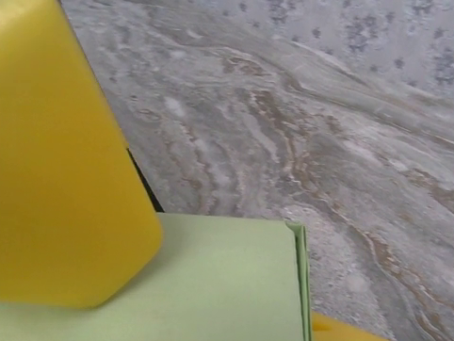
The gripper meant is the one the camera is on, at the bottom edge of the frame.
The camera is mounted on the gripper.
| required lateral move for the green card at pixel column 206, row 334 | left |
| depth at the green card at pixel column 206, row 334 (m) | 0.050 |
